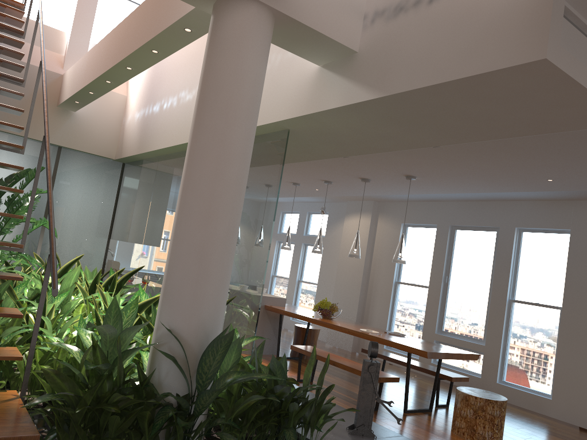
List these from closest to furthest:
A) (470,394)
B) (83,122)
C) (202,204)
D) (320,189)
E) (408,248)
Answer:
(202,204) → (470,394) → (83,122) → (320,189) → (408,248)

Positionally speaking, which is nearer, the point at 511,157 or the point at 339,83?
the point at 339,83

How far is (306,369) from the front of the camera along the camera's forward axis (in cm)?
287

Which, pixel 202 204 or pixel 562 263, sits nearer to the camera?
pixel 202 204

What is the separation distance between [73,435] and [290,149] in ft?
9.06

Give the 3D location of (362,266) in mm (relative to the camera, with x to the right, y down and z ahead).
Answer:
(1232, 823, 9068)

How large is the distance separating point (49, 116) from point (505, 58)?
17.4ft

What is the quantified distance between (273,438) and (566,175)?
3637 millimetres

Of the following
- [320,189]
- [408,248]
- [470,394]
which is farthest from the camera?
[408,248]

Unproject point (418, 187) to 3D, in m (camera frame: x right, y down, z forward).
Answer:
(1.55, -0.41, 6.28)

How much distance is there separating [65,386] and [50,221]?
0.81 m

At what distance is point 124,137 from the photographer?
6.19 m

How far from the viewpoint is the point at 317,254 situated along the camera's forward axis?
10487 millimetres

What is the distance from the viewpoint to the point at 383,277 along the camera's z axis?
8.79 m

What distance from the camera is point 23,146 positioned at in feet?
11.9

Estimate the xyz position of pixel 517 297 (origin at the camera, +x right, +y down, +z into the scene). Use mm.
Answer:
(3062, 1055, 6955)

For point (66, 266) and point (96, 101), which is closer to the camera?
point (66, 266)

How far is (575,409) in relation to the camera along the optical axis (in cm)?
601

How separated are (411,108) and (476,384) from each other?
5.50m

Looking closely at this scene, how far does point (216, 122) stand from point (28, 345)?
1.59 metres

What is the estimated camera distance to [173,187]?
5.06 metres

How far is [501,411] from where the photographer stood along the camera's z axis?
4.68 metres

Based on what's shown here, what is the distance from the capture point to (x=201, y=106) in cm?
250
